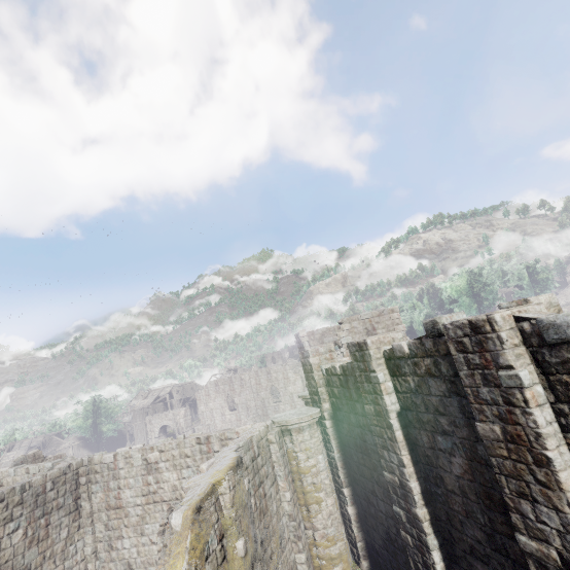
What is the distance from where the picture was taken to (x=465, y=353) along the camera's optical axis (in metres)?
6.77

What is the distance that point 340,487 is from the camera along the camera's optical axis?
1350 cm

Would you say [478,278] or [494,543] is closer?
[494,543]

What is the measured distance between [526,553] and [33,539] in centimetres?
1644

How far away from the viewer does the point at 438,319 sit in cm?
774

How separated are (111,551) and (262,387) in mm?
39780

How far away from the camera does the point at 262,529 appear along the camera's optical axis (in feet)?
33.6

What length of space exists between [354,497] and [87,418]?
237ft

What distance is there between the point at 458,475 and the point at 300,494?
24.7 ft

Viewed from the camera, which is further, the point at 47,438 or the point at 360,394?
the point at 47,438

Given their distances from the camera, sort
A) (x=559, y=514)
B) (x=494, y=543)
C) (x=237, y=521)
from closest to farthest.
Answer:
1. (x=559, y=514)
2. (x=494, y=543)
3. (x=237, y=521)

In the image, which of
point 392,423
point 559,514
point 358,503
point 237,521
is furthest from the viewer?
point 358,503

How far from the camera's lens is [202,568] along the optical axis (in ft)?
22.2

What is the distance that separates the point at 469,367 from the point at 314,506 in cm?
989

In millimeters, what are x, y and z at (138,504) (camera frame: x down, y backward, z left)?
(9932, -14175, 6607)

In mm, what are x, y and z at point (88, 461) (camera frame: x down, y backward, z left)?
(8622, -15223, 9516)

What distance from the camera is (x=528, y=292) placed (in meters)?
58.1

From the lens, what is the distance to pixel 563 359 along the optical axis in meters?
5.54

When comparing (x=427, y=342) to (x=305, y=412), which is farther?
(x=305, y=412)

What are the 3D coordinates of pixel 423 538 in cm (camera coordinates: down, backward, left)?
(686, -886, -369)

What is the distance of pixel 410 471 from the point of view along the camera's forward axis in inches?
359

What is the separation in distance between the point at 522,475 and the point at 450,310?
62155 mm

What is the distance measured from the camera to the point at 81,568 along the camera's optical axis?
13.7m
